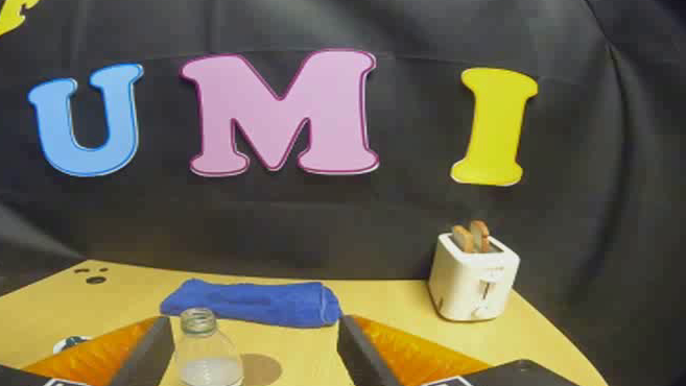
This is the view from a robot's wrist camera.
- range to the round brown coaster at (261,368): 46.3 centimeters.
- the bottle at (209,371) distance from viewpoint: 28.4 centimeters.
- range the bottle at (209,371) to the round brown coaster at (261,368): 20.9 centimeters.
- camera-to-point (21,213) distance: 64.3 centimeters.
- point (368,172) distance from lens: 74.7 centimeters.
